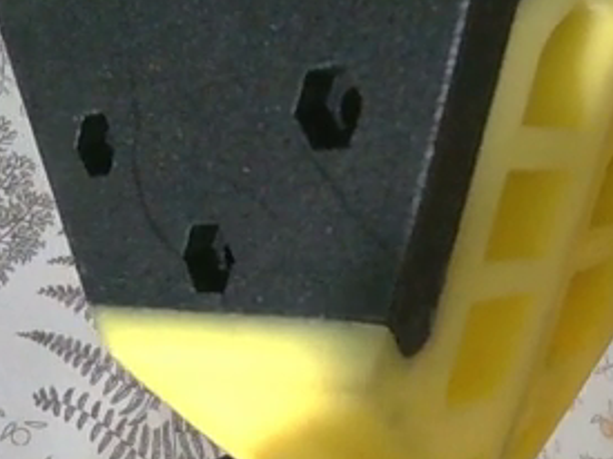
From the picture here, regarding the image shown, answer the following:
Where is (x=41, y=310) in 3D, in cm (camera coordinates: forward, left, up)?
(30.0, 9.2, -2.8)

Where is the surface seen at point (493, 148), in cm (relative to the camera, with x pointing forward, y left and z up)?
(6.1, -1.3, 0.6)

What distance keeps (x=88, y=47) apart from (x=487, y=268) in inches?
1.59

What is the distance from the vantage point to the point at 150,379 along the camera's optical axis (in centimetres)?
8.2

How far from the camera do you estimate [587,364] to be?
0.308ft

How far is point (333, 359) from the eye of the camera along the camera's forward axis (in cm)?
6.4

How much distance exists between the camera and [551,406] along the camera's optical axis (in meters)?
0.091

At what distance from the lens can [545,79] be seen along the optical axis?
0.069 m

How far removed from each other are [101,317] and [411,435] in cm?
3.2

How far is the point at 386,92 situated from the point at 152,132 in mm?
25

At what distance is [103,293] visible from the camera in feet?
0.268

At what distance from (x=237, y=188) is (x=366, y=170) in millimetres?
13

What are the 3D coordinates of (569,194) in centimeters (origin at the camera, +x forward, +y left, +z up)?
(7.3, -2.2, 0.3)

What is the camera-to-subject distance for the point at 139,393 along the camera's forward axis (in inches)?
12.03

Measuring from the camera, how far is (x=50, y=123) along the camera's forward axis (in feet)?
0.277

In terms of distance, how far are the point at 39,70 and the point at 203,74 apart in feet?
0.078

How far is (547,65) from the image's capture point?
0.069 metres
